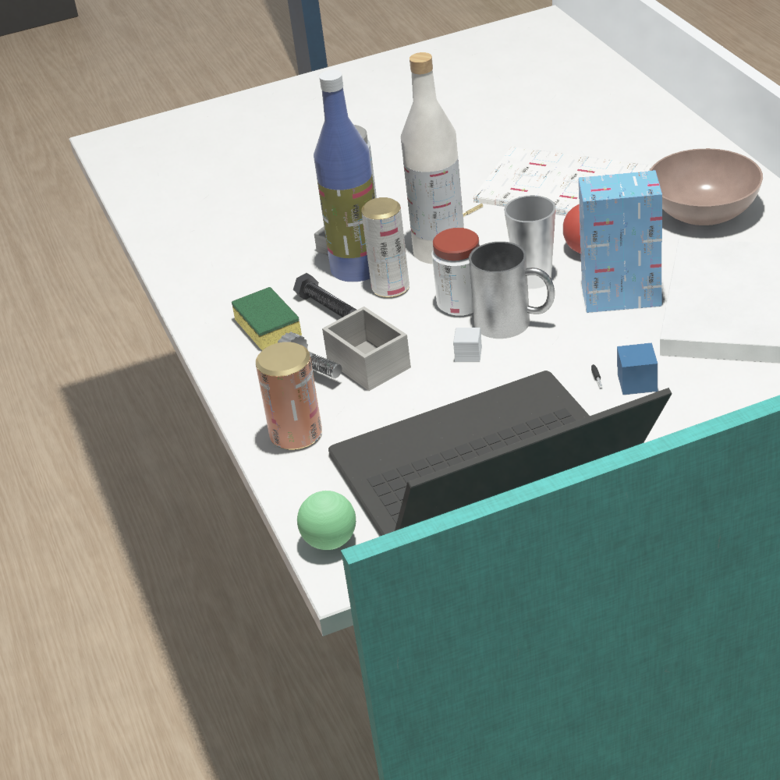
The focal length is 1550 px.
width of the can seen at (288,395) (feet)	0.2
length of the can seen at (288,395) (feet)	0.4
